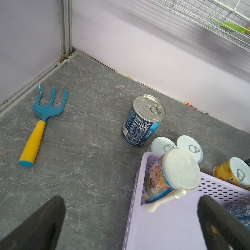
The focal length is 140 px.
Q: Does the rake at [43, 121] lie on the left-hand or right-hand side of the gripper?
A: It's left for the rake at [43, 121].
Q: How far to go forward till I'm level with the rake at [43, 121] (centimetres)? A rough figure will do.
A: Approx. 24 centimetres.
